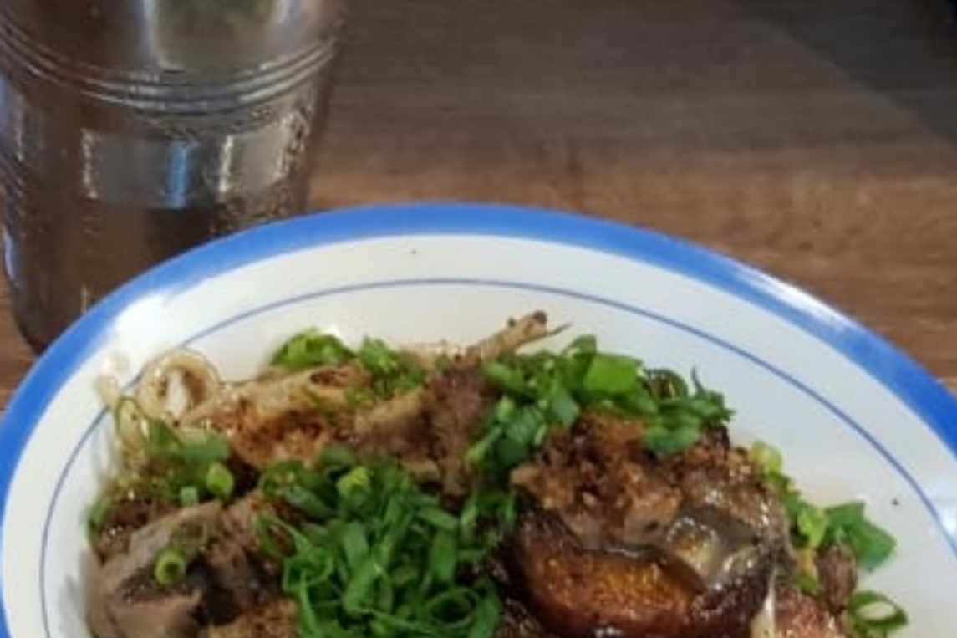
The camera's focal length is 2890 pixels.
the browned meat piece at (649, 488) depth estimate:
540 mm.
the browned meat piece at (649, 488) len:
51 mm.
